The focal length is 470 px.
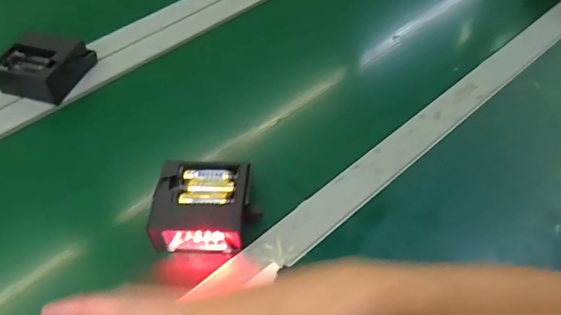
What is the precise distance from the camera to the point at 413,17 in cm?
164.9

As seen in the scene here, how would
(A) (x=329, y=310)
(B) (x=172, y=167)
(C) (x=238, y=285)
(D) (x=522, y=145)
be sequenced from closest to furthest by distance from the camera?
1. (A) (x=329, y=310)
2. (C) (x=238, y=285)
3. (B) (x=172, y=167)
4. (D) (x=522, y=145)

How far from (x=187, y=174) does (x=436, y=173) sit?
255 millimetres

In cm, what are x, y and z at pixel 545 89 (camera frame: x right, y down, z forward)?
(32.8, -8.4, 57.9)

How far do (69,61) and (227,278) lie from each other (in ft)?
1.13

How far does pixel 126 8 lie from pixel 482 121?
83.6 centimetres

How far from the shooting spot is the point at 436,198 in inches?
18.52

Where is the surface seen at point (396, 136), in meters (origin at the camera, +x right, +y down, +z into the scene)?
(0.130, -0.023, 0.524)

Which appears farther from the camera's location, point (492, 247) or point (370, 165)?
point (370, 165)

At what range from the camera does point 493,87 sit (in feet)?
1.91

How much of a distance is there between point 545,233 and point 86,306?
1.340 ft

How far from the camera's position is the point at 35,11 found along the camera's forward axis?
3.257 ft

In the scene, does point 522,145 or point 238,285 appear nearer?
point 238,285

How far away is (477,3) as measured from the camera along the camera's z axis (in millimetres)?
1384

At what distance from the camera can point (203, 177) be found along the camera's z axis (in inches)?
18.17

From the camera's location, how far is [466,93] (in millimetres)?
568

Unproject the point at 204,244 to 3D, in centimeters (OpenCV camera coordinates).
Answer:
(-7.0, 8.1, 43.7)

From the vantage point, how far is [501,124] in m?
0.56

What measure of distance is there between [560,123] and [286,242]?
0.35m

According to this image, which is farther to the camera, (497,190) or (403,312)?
(497,190)

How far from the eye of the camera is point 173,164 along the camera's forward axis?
1.529 ft

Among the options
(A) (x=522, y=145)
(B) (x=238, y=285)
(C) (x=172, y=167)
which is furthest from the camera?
(A) (x=522, y=145)

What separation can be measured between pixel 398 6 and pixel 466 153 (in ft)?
4.16
